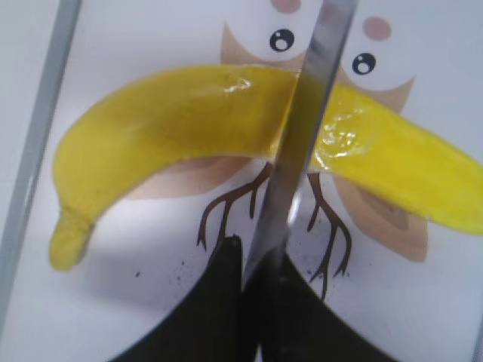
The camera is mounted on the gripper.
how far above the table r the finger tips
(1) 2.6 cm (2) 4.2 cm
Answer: (2)
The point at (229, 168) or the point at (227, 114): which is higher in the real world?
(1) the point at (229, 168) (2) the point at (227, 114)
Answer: (2)
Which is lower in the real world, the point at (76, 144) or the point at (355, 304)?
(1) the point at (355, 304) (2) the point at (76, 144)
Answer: (1)
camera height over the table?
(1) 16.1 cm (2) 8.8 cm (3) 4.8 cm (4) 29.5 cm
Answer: (1)
